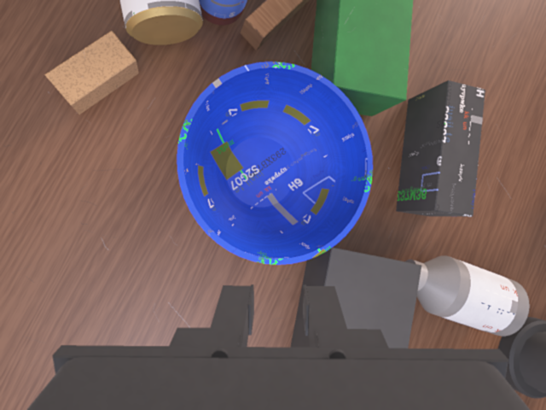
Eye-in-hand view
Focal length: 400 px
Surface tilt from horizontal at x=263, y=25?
About 0 degrees.
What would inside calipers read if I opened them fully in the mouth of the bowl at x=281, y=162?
About 16 centimetres.
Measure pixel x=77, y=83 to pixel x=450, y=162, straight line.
About 34 centimetres.
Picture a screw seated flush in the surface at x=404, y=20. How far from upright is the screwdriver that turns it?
About 0 degrees.
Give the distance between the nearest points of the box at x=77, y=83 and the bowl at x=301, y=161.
About 7 centimetres.
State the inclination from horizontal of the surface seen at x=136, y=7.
About 42 degrees.
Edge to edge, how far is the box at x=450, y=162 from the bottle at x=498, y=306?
About 4 centimetres.
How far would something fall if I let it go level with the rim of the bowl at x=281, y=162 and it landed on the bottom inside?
About 7 centimetres.
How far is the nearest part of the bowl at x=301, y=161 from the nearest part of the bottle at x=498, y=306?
About 10 centimetres.
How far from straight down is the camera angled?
About 15 degrees.
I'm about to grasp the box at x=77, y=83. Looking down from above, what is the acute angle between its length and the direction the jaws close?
About 40 degrees.
